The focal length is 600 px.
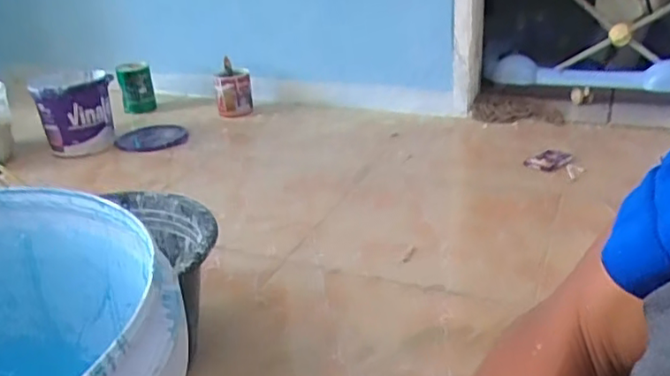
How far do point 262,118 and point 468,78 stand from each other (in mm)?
594

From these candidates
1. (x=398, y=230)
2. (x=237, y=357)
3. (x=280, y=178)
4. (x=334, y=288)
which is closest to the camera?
(x=237, y=357)

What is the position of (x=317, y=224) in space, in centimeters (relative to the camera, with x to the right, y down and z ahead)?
(-3.2, 6.8, 111.2)

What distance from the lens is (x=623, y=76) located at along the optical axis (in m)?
1.539

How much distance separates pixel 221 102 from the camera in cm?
177.0

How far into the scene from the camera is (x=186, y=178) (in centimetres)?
131.8

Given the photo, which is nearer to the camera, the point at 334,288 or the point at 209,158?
the point at 334,288

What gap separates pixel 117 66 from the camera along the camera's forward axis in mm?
1911

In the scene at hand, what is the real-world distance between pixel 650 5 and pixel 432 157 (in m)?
0.718

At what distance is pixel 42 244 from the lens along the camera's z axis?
44.7 cm

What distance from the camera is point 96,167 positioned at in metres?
1.371

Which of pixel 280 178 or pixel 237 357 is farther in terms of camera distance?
pixel 280 178

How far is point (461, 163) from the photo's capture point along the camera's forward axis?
1.375 metres

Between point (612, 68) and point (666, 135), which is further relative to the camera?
point (612, 68)

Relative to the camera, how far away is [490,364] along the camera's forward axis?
31.0 cm

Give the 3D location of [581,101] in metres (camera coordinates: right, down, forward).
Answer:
(0.635, -0.222, 1.549)

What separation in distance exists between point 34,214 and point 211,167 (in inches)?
35.92

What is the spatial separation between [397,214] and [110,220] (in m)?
0.786

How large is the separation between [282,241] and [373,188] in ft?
0.909

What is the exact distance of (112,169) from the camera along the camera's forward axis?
4.407 feet

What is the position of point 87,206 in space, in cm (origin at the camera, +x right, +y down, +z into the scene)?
(-17.3, 1.3, 42.0)

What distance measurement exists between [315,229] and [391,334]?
32.4 cm

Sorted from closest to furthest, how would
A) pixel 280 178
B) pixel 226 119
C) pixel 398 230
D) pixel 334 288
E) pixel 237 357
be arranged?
pixel 237 357, pixel 334 288, pixel 398 230, pixel 280 178, pixel 226 119
